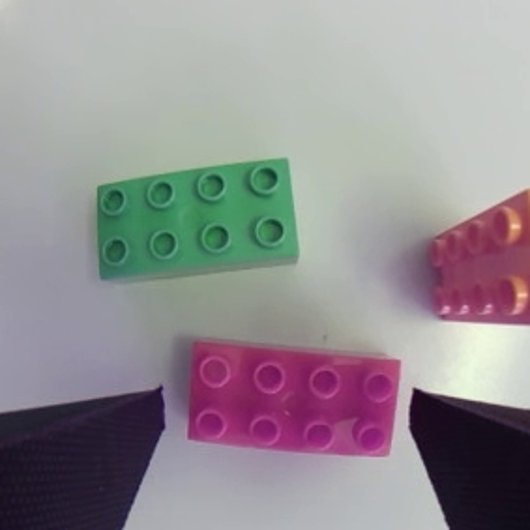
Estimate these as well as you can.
Tell me how long the long red brick is, end to end.
[1] 0.040 m
[2] 0.062 m
[3] 0.097 m
[4] 0.152 m
Answer: 2
distance from camera to the long red brick?
[1] 0.087 m
[2] 0.173 m
[3] 0.123 m
[4] 0.062 m
Answer: 3
